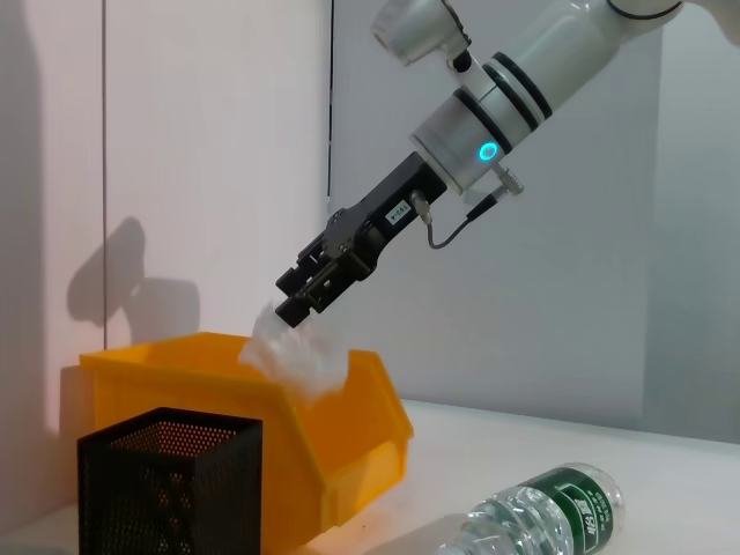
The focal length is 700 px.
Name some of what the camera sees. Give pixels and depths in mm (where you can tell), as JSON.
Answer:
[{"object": "ball", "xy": [294, 357]}, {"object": "can", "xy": [149, 365], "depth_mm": 498}]

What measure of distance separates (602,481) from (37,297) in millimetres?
416

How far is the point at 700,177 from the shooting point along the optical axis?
72.05 inches

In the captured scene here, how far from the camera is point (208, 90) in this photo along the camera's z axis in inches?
26.84

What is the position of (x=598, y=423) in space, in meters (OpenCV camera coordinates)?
(0.274, 0.167, 0.823)

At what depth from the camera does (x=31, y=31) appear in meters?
0.49

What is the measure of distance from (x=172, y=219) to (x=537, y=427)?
453 mm

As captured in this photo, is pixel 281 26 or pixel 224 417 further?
pixel 281 26

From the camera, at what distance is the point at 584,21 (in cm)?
42.9

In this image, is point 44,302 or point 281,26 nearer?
point 44,302

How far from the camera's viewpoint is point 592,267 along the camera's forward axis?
2.699 feet

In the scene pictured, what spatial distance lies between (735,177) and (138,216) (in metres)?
1.66

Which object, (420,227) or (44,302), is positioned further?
(420,227)

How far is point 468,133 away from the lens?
437 mm

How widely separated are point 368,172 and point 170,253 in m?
0.35

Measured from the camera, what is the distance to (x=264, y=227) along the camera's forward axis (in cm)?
78.7

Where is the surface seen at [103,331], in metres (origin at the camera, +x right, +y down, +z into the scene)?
(-0.208, 0.041, 0.570)

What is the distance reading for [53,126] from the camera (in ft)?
1.69
